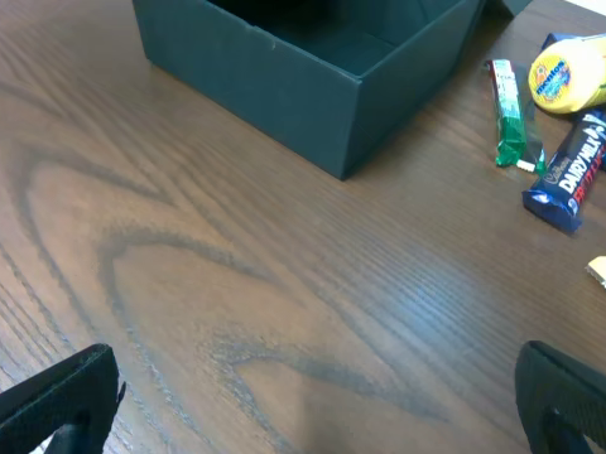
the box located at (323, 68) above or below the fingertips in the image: above
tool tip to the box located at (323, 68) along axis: 164 millimetres
